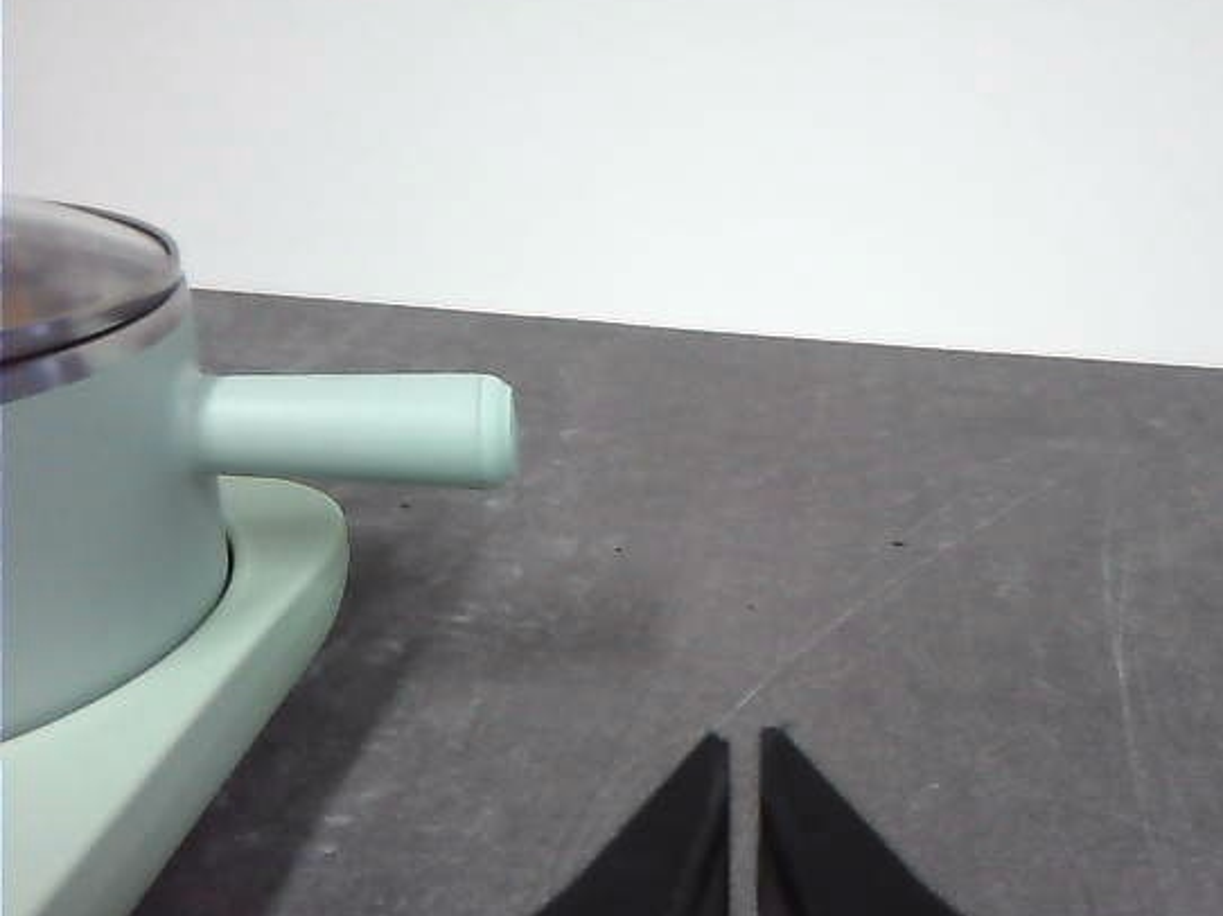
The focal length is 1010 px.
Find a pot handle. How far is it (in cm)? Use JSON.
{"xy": [423, 429], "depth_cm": 26.5}
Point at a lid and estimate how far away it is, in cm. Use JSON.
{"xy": [82, 271], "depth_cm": 25.0}
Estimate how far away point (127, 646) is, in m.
0.257
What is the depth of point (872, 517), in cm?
48.9
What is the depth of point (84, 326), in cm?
22.8
